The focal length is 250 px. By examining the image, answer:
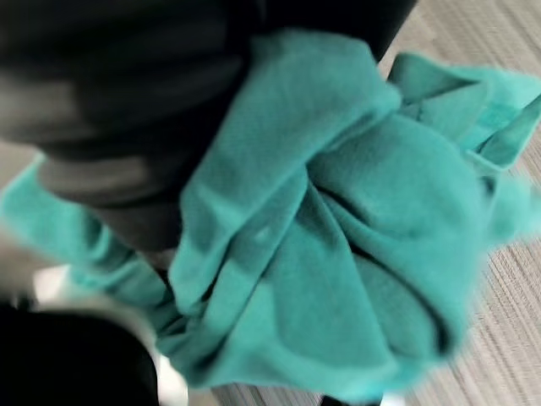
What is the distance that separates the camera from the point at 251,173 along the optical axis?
0.209 feet

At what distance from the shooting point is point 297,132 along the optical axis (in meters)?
0.062

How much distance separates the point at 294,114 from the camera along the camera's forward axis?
0.205ft

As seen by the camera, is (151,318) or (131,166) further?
(151,318)

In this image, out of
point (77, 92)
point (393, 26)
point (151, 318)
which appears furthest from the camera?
point (151, 318)

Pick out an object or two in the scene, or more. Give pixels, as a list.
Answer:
- bunched teal cloth (338,221)
- grey wood-grain floor (507,338)

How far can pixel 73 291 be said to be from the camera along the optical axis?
0.387 ft

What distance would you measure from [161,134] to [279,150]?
2.9 centimetres

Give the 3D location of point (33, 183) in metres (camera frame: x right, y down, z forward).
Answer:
(-0.088, -0.011, 0.097)

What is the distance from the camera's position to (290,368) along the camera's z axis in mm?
73

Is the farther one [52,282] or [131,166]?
[52,282]

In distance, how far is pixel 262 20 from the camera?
62mm

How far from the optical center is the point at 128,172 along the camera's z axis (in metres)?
0.066

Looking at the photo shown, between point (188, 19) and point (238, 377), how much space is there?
0.091 m

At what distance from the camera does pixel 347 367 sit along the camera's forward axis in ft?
0.229

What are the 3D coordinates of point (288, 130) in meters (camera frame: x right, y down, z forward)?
(0.006, -0.020, 0.063)

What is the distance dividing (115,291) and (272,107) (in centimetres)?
10.9

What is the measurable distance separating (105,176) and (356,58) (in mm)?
71
